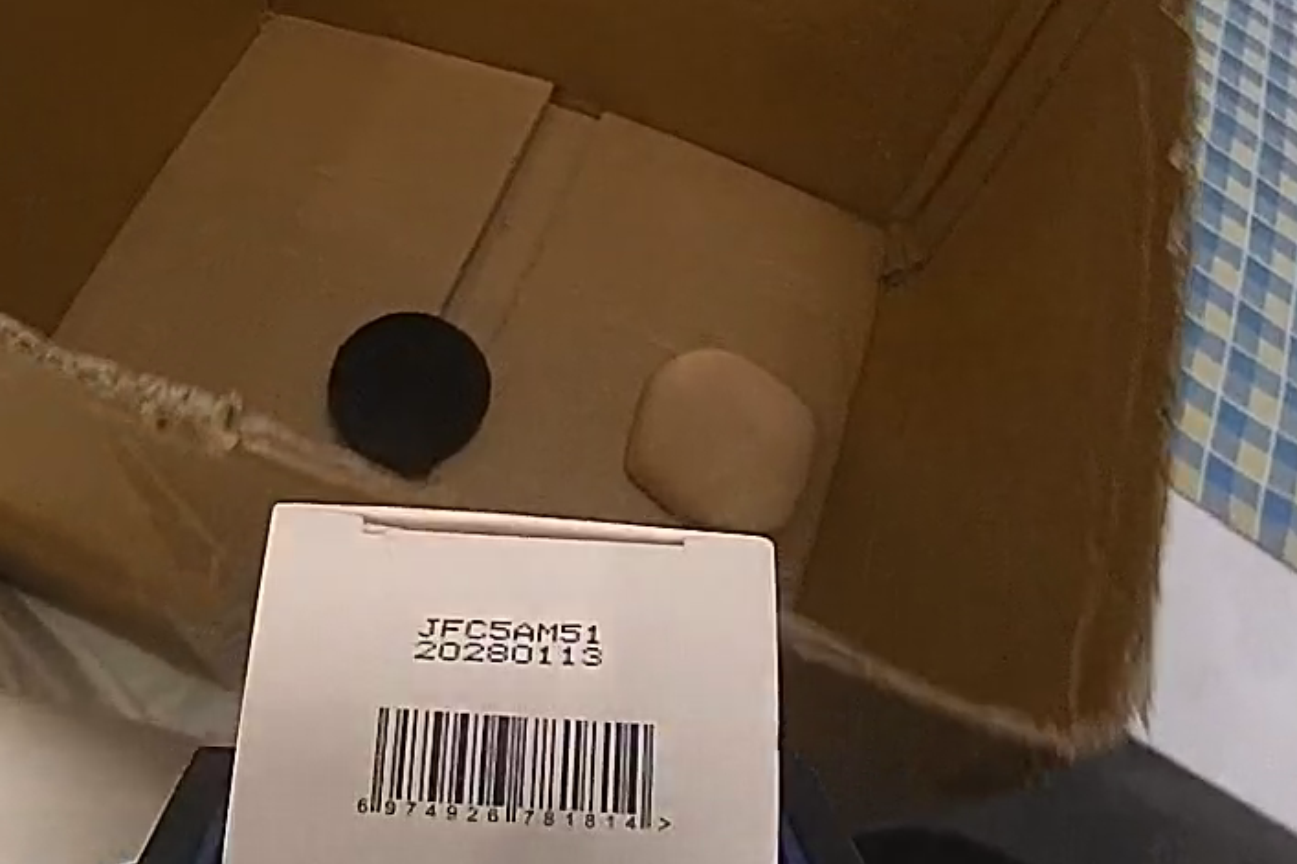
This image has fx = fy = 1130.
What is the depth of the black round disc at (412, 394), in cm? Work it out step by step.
Real span ≈ 5.4 cm
Opposite edges: (339, 345), (473, 435)
Span in pixels = sqrt((473 - 339)^2 + (435 - 345)^2) = 161 px
Distance from the camera = focal length * real span / span in pixels = 1130 * 5.4 / 161 = 37.9 cm
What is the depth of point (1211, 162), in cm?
41.3
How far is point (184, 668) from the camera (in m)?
0.345
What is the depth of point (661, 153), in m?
0.433
